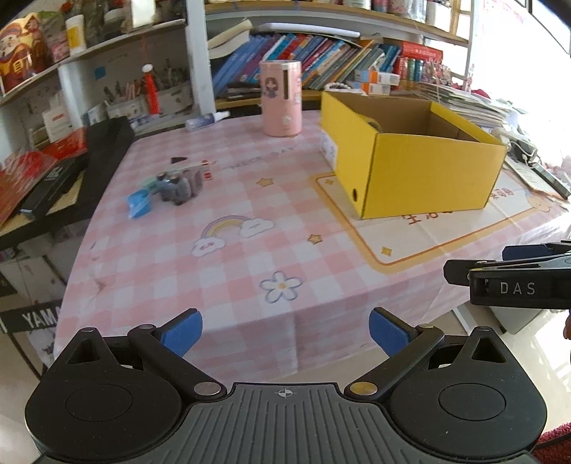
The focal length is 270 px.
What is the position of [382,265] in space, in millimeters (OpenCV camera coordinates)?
(104, 21, 279)

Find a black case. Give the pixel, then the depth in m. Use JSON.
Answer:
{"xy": [89, 171], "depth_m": 0.424}

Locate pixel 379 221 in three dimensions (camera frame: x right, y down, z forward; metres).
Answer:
(0.119, -0.032, 0.330)

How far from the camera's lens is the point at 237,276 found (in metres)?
0.271

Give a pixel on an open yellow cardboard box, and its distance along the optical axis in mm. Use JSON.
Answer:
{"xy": [425, 168], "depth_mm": 285}

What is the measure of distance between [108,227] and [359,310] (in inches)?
14.34

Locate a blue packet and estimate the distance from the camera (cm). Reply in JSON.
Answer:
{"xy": [138, 203], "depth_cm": 34.0}

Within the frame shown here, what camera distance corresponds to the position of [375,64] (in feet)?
2.309

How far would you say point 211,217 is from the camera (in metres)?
0.341

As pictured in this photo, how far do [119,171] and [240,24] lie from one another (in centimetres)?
50.0

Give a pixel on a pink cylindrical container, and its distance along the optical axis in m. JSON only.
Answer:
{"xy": [281, 98], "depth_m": 0.471}

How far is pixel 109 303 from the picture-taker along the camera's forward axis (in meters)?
0.242

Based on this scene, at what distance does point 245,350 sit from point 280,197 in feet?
0.691

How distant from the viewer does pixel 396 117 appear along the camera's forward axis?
1.452 feet

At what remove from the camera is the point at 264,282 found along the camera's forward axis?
0.266 metres

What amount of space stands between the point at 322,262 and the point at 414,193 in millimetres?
156

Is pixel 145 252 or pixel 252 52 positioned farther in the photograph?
pixel 252 52

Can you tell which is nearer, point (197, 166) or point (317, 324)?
point (317, 324)

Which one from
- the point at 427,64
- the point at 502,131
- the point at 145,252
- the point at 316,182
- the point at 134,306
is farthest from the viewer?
the point at 427,64

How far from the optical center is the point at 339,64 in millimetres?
685

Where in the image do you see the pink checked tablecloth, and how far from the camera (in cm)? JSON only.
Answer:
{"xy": [221, 271], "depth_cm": 27.6}

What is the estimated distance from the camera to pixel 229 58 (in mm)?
602
